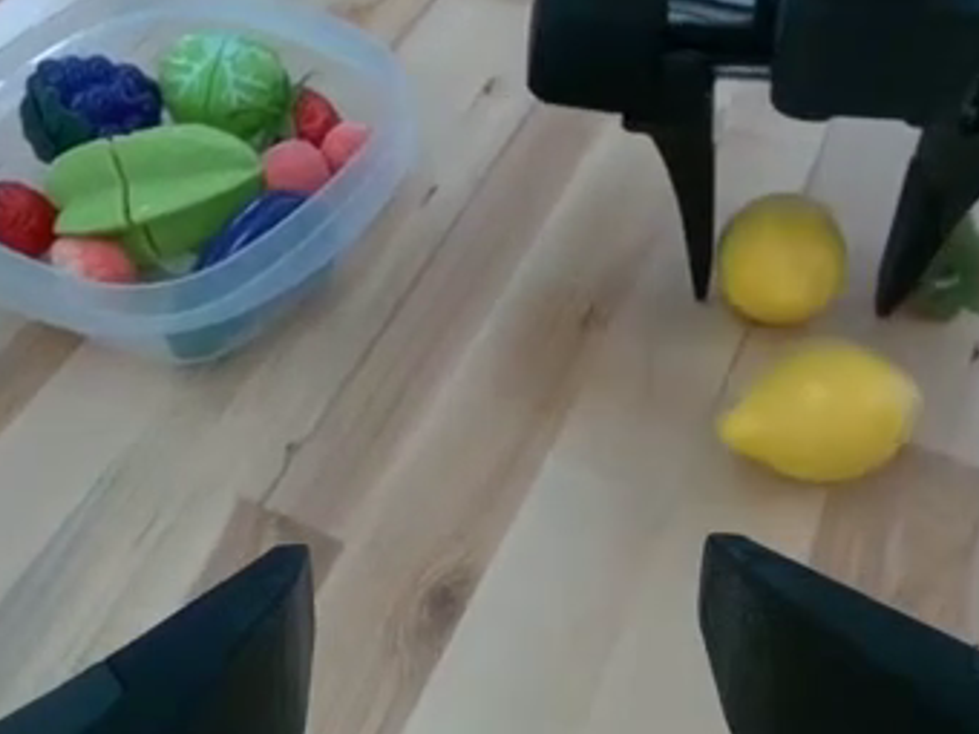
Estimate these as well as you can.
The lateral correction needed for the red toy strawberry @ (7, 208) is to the left.
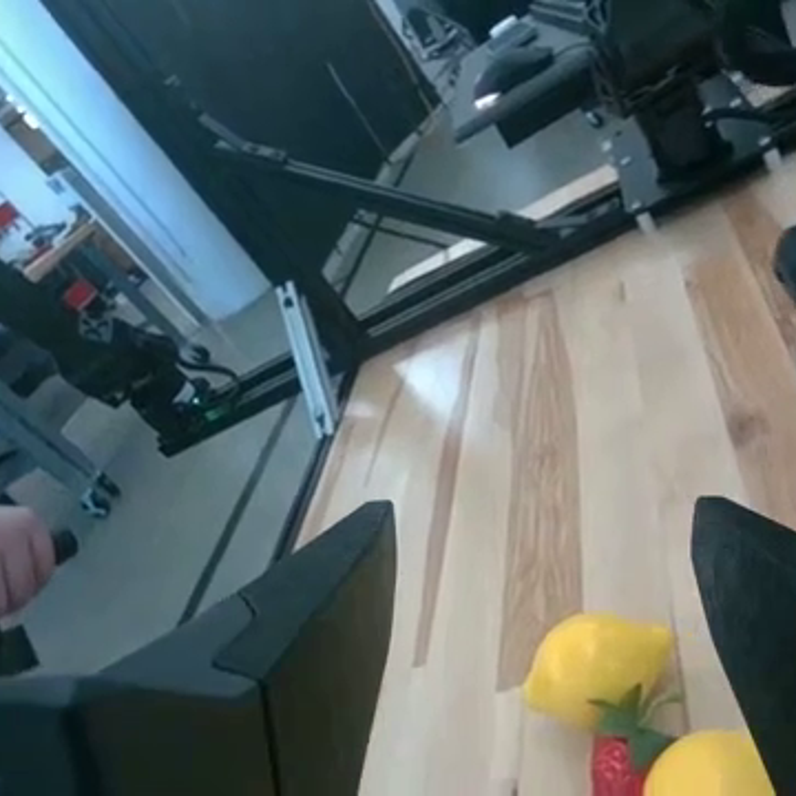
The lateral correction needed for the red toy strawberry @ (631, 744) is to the right.
